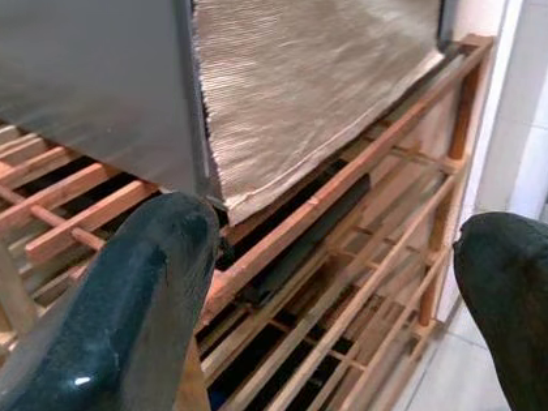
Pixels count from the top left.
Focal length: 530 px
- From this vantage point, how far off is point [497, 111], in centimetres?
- 75.6cm.
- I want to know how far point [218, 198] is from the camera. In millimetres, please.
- Around 323mm.
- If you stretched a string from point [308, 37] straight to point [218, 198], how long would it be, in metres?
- It comes to 0.116m.
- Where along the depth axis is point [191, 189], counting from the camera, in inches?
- About 13.6in.
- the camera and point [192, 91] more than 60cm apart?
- no
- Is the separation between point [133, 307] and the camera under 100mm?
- yes
